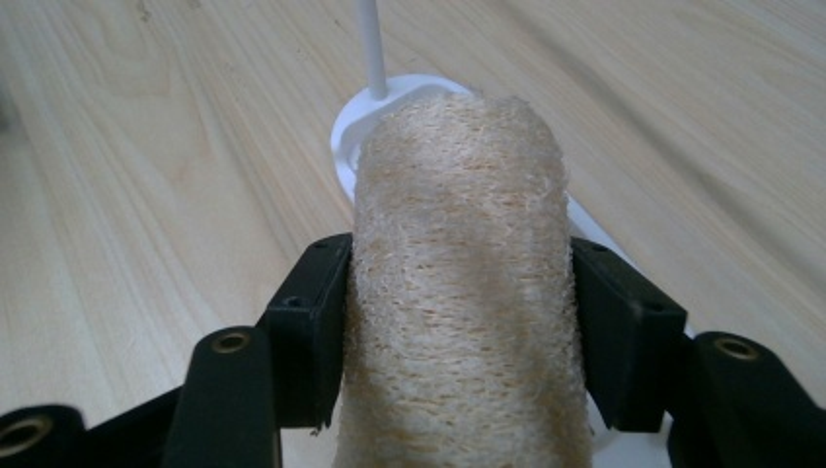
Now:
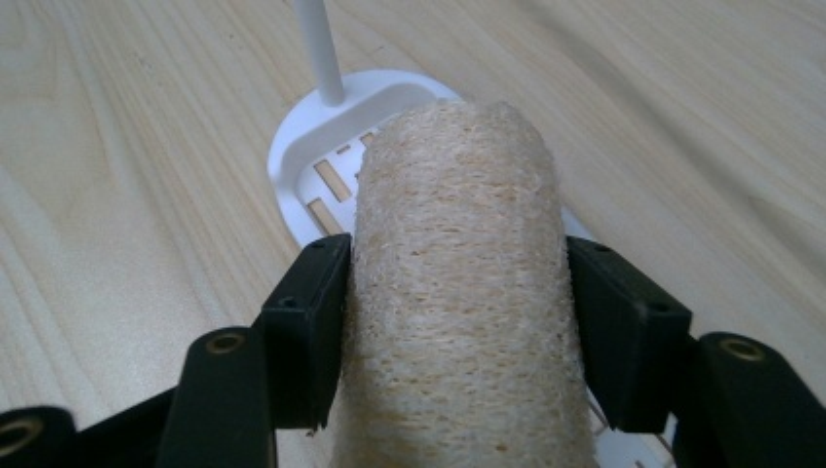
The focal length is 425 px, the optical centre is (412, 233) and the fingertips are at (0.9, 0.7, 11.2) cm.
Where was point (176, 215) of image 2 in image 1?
[258, 179]
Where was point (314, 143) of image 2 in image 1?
[364, 127]
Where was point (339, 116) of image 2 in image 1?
[383, 107]
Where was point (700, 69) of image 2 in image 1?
[665, 77]
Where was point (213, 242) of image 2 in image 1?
[286, 199]
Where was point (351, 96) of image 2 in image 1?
[392, 93]
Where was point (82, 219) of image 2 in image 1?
[191, 182]
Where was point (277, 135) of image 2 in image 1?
[336, 121]
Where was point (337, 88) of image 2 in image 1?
[382, 86]
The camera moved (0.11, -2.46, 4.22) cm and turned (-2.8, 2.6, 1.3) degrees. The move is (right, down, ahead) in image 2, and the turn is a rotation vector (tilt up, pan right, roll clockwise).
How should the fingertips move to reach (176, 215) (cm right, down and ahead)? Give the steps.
Match in image 1: (258, 179)
Lens distortion: small
With the camera's turn undone = (258, 179) rotated by (2.8, -2.6, -1.3) degrees = (233, 160)
Parallax in x = 233 - 176 = 57 px
Pixels from centre = 233 - 412 = -179 px
Depth = (focal length × move right - pixels from centre × move ahead) / parallax = (425 × 0.11 - (-179) × 4.22) / 57 = (46.75 - (-755.38)) / 57 = 802.13 / 57 = 14.1 cm
Right of the camera = (x - centre x) × depth / focal length = (176 - 412) × 14.1 / 425 = -7.8 cm
Down from the camera = (y - centre y) × depth / focal length = (215 - 233) × 14.1 / 425 = -0.6 cm
From the fingertips = (right, down, depth) - fingertips = (-7.8, -0.6, 14.1) - (0.9, 0.7, 11.2) = (-8.7, -1.3, 2.9) cm
Between the fingers? no
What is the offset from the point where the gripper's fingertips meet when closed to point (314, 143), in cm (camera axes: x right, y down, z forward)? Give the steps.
Match in image 1: (364, 127)
Lens distortion: small
With the camera's turn undone = (364, 127) rotated by (2.8, -2.6, -1.3) degrees = (341, 105)
Parallax in y = 105 - 143 = -38 px
Pixels from centre = 105 - 233 = -128 px
Depth = (focal length × move down - pixels from centre × move ahead) / parallax = (425 × (-2.46) - (-128) × 4.22) / (-38) = (-1045.5 - (-540.16)) / (-38) = -505.34 / (-38) = 13.3 cm
Right of the camera = (x - centre x) × depth / focal length = (314 - 412) × 13.3 / 425 = -3.1 cm
Down from the camera = (y - centre y) × depth / focal length = (143 - 233) × 13.3 / 425 = -2.8 cm
From the fingertips = (right, down, depth) - fingertips = (-3.1, -2.8, 13.3) - (0.9, 0.7, 11.2) = (-4.0, -3.5, 2.1) cm
Between the fingers? no
